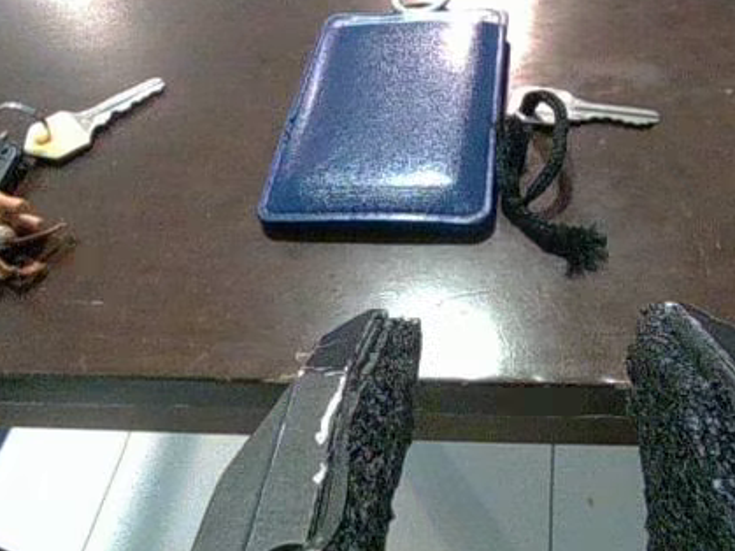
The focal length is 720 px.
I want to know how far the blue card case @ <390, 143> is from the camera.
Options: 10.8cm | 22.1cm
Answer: 22.1cm
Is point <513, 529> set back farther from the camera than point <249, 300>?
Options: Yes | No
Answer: Yes
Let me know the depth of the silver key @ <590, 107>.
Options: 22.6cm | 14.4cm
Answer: 22.6cm
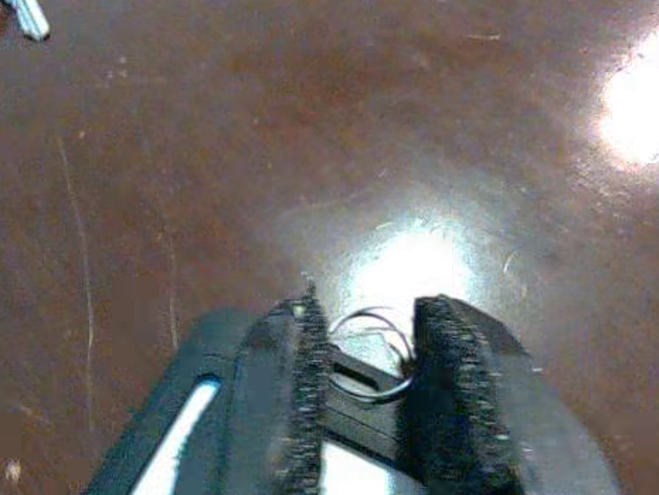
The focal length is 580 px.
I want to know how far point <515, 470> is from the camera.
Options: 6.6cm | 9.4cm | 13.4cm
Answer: 6.6cm
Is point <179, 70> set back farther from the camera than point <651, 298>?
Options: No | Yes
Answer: Yes
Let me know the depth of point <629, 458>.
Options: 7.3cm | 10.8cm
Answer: 10.8cm
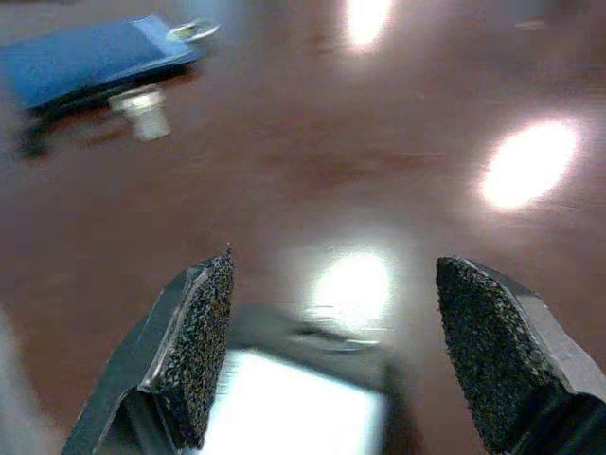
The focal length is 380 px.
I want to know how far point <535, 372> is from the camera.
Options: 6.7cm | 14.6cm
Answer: 6.7cm
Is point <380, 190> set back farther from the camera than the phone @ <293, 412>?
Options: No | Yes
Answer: Yes
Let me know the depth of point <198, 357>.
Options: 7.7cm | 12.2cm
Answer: 7.7cm
